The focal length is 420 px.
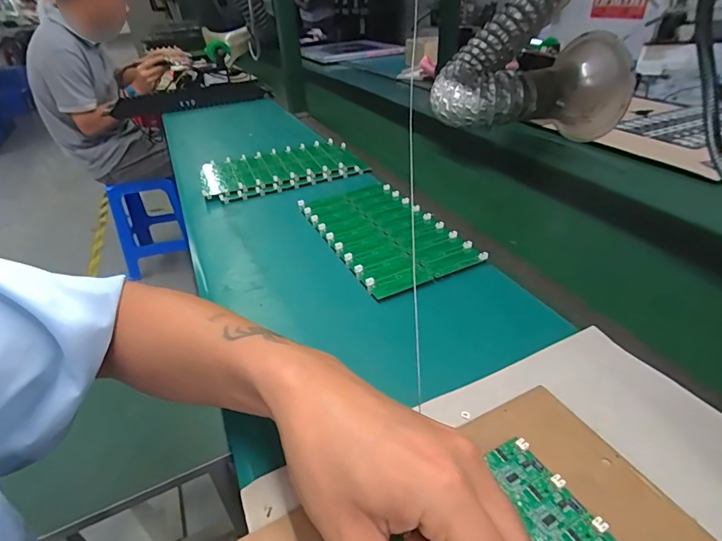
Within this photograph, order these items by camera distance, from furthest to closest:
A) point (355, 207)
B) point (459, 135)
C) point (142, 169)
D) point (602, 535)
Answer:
point (142, 169), point (459, 135), point (355, 207), point (602, 535)

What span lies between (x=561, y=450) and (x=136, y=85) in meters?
1.706

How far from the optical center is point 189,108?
3.869ft

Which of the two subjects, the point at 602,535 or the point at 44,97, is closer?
the point at 602,535

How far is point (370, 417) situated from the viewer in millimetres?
193

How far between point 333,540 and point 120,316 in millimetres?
224

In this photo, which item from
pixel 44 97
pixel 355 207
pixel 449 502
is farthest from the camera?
pixel 44 97

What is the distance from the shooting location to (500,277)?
0.440 m

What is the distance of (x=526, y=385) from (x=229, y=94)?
4.330ft

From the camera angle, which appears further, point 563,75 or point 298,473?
point 563,75

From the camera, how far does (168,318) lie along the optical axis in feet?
0.962

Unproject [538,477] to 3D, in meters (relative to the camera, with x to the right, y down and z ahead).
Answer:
(0.109, 0.126, 0.254)

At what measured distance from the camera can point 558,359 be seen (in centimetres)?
33.9

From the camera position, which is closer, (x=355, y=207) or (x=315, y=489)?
(x=315, y=489)

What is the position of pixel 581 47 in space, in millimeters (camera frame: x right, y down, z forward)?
(374, -379, 705)

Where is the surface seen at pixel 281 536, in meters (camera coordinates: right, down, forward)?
(-0.047, 0.156, 0.244)

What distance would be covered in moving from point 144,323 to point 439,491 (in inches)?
9.18

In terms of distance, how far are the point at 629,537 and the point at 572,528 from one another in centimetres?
3.7

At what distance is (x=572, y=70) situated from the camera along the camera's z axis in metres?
0.679

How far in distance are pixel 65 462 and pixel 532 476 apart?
0.622 metres

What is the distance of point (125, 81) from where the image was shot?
149.3cm

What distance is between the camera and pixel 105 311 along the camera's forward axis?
0.299m

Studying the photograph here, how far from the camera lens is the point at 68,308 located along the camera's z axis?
279 mm
